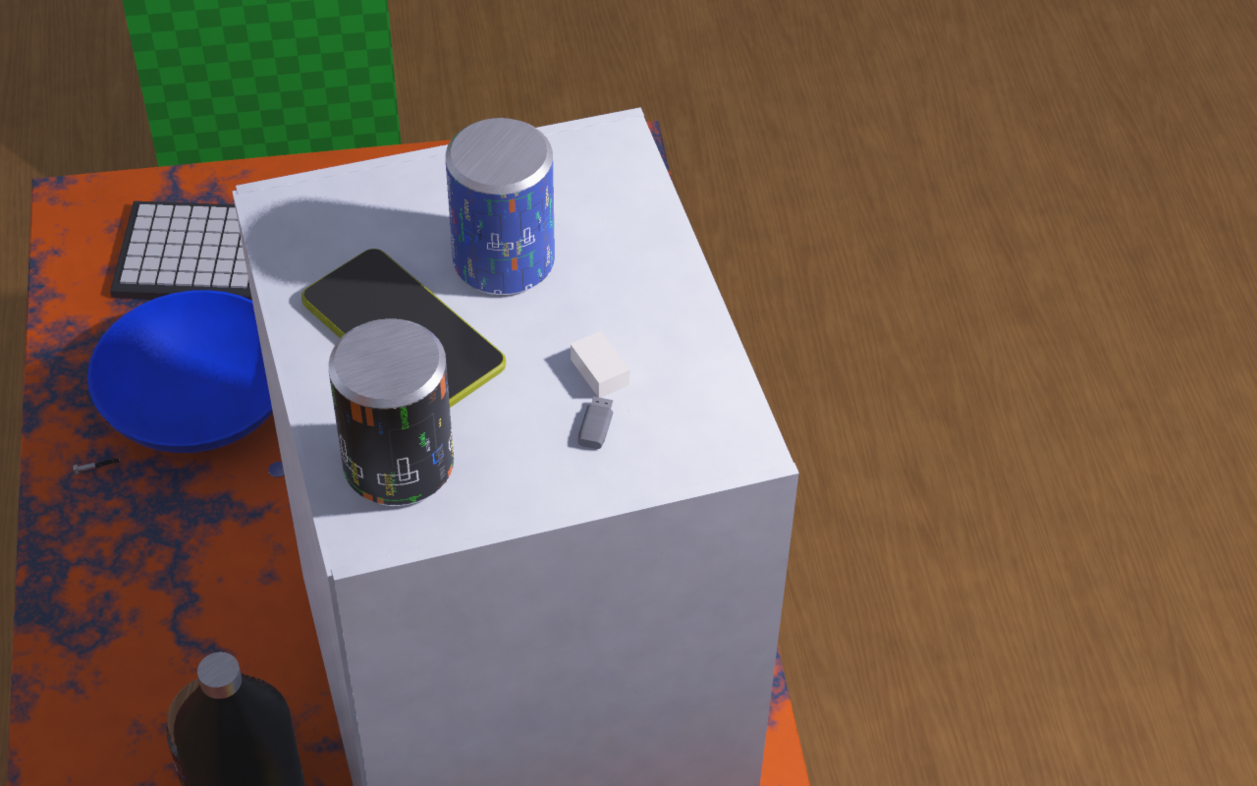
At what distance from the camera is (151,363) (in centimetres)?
211.7

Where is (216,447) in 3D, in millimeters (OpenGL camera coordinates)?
(-392, -52, -2019)

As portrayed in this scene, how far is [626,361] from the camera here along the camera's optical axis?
148.1cm

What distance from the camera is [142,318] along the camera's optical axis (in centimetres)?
211.4

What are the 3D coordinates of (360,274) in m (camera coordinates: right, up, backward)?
(-0.192, 0.085, -1.518)

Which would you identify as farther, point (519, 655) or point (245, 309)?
point (245, 309)

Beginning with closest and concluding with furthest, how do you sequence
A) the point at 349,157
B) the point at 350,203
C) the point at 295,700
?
the point at 350,203 → the point at 295,700 → the point at 349,157

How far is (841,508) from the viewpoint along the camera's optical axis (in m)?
2.976

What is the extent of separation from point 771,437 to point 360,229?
35.0cm

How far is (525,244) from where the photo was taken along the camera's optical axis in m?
1.479

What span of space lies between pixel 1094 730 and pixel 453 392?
5.105ft

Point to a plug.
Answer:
[595, 422]

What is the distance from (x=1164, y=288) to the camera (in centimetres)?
325.1

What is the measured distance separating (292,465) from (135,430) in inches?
20.49

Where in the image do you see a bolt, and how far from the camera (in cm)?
(93,465), 204.0 cm

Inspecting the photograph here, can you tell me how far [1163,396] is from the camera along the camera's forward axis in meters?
3.114

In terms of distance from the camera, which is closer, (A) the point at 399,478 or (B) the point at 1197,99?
(A) the point at 399,478

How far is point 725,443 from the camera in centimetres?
143.5

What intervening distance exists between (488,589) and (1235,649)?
169.7cm
